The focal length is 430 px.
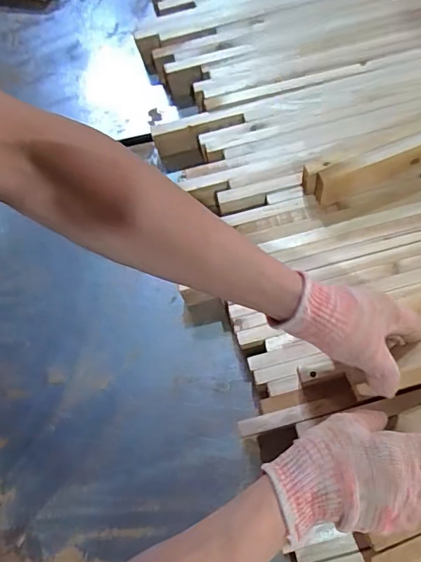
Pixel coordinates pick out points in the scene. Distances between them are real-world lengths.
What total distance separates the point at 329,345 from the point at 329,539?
0.746ft

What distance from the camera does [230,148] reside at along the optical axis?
2.207 feet

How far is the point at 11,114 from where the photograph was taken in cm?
31.0

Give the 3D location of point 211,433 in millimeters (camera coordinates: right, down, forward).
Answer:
(7, 204, 537)

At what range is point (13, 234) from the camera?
0.715 m

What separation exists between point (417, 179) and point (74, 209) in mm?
475

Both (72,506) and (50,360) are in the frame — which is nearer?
(72,506)

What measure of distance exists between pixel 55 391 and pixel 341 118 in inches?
22.15

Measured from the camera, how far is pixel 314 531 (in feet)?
1.382

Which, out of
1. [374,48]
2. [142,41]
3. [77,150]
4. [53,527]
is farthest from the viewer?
[142,41]

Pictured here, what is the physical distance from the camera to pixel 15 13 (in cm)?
94.5

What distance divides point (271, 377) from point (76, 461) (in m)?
0.269

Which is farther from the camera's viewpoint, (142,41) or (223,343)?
(142,41)

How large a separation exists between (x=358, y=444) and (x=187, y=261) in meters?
0.204

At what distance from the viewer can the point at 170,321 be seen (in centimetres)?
62.5

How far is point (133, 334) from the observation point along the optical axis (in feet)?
2.056

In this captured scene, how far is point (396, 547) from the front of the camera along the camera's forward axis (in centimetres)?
36.1

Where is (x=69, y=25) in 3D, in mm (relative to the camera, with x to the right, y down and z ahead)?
(-247, -460, 934)

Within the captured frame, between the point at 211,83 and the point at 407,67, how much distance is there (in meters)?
0.305

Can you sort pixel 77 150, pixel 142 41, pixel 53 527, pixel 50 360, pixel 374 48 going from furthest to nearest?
pixel 142 41, pixel 374 48, pixel 50 360, pixel 53 527, pixel 77 150

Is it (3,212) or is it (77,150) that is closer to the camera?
(77,150)

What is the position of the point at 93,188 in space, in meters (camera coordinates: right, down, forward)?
(-0.077, -0.059, 0.330)

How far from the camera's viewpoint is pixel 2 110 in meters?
0.306
